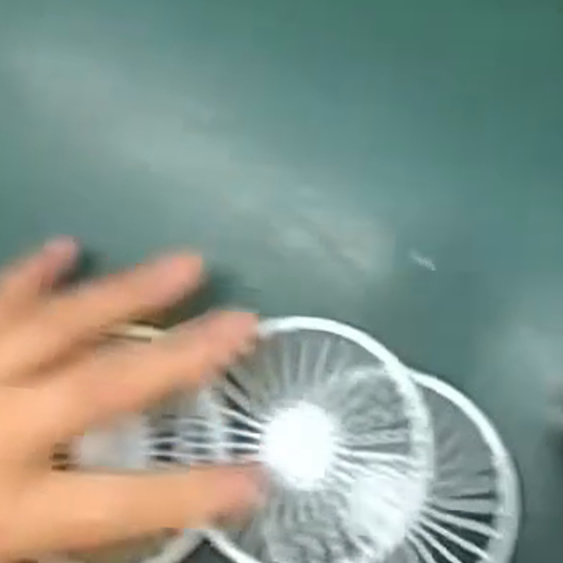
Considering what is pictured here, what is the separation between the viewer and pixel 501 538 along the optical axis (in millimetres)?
351

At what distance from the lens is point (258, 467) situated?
1.161 feet

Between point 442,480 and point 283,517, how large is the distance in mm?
56

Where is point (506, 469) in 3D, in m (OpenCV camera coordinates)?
(0.079, 0.065, 0.354)

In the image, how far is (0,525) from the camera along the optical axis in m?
0.319

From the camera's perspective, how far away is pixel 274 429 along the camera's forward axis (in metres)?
0.355

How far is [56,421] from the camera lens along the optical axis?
32.3cm

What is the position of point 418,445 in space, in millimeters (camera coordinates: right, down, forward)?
(47, 55, 346)

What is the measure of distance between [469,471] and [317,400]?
5.8 centimetres

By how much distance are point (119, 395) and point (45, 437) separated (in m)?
0.026

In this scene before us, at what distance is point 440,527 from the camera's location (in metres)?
0.353

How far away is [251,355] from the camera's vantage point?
35.8 centimetres

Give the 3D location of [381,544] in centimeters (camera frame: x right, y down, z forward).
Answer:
(3.4, 8.8, 34.5)

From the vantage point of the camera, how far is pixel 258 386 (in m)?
0.357

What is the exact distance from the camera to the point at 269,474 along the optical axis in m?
0.354
